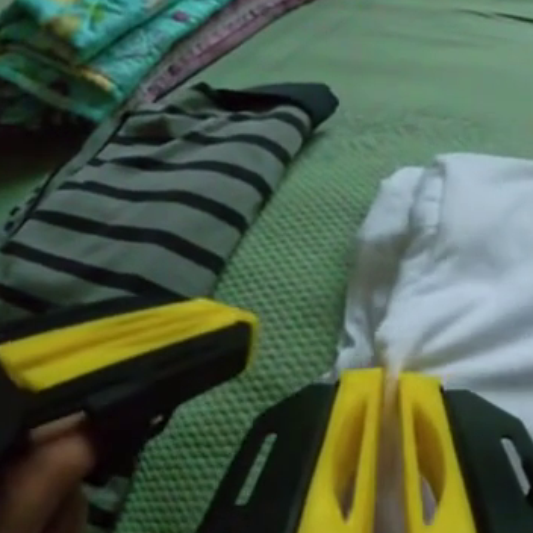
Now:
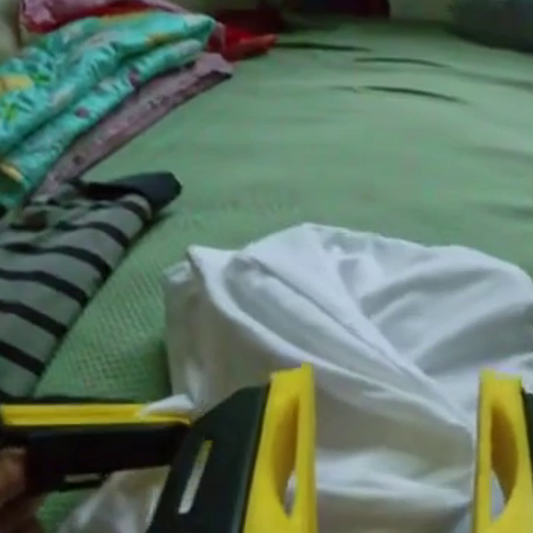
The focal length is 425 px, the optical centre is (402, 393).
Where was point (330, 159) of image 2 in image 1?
[498, 90]
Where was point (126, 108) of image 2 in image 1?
[225, 15]
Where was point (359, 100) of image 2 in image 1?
[497, 28]
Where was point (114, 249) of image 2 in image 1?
[274, 166]
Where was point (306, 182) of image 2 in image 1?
[483, 112]
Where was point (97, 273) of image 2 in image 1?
[258, 195]
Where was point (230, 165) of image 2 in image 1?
[379, 83]
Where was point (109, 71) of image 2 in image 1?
out of view
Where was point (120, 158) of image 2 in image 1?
[226, 68]
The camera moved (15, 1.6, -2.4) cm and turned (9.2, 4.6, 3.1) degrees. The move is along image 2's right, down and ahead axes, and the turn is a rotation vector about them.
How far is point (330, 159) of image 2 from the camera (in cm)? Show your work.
In image 1: (498, 90)
Lens distortion: too large to triangulate
Depth by eye: about 49.2 cm
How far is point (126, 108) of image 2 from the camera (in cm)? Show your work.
In image 1: (225, 15)
Lens distortion: too large to triangulate
Depth by eye: about 58.9 cm
